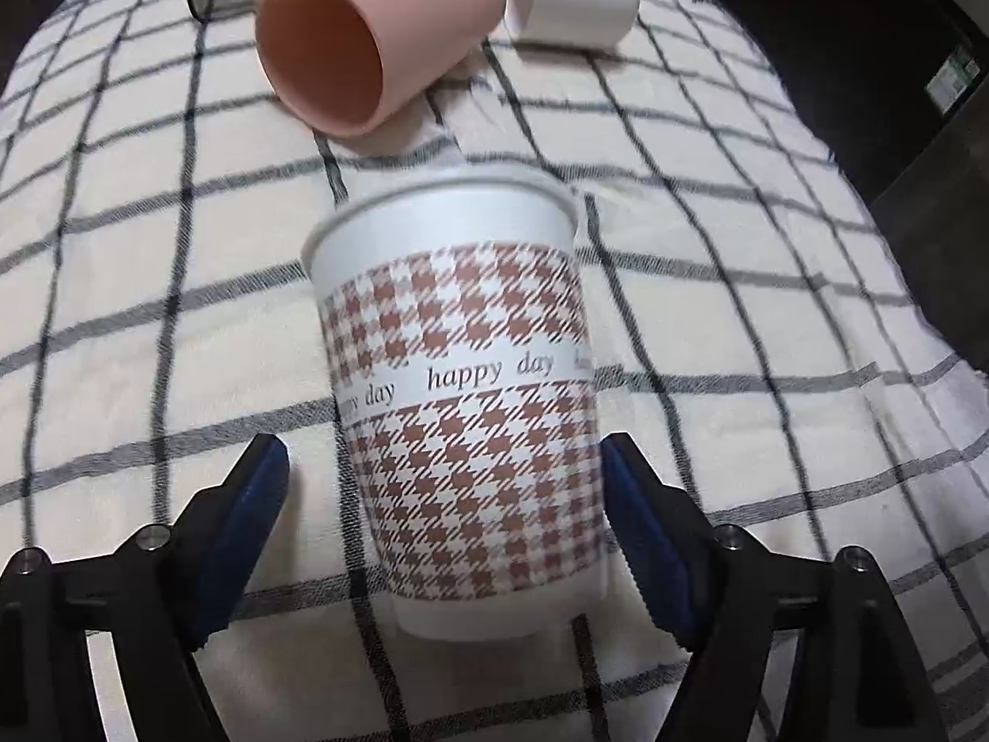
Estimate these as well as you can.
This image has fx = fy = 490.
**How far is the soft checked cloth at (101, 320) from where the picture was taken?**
Looks like 14.3 centimetres.

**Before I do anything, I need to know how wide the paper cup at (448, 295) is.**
Something like 5.6 centimetres.

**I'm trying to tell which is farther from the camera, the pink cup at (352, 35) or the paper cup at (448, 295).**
The pink cup sits farther back.

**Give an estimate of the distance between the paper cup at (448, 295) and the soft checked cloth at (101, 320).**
Around 13.2 centimetres, point to point.

